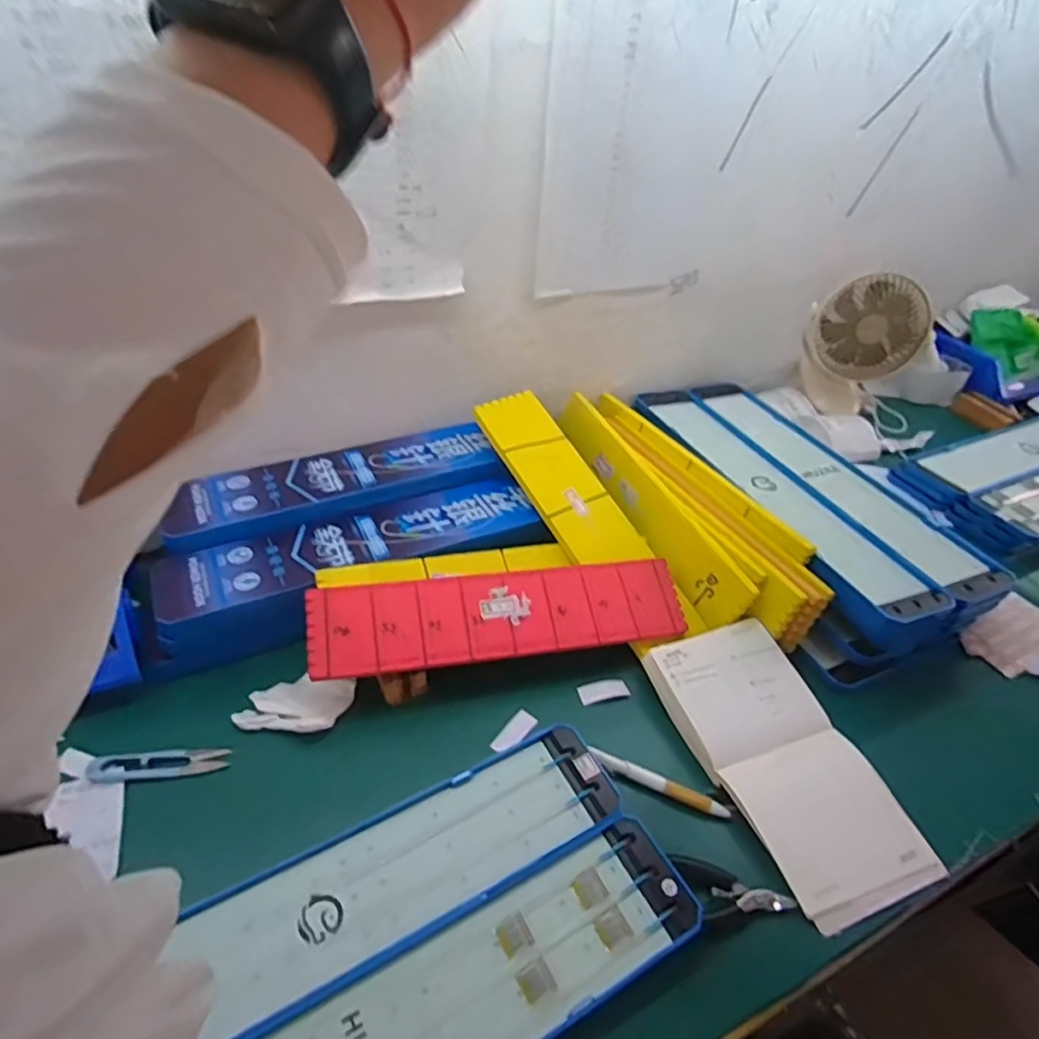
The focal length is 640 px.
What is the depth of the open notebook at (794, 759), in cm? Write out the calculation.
Edges: (698, 634), (887, 907)
Real span ~ 28.0 cm
Span in the image = sqrt((887 - 698)**2 + (907 - 634)**2) = 332 px
Distance = focal length * real span / span in the image = 640 * 28.0 / 332 = 54.0 cm
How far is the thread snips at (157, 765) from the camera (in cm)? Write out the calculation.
Edges: (84, 772), (229, 760)
Real span ~ 11.4 cm
Span in the image = sqrt((229 - 84)**2 + (772 - 760)**2) = 145 px
Distance = focal length * real span / span in the image = 640 * 11.4 / 145 = 50.3 cm
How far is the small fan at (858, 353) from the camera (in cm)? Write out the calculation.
Edges: (805, 394), (920, 285)
Real span ~ 23.7 cm
Span in the image = sqrt((920 - 805)**2 + (394 - 285)**2) = 158 px
Distance = focal length * real span / span in the image = 640 * 23.7 / 158 = 96.0 cm
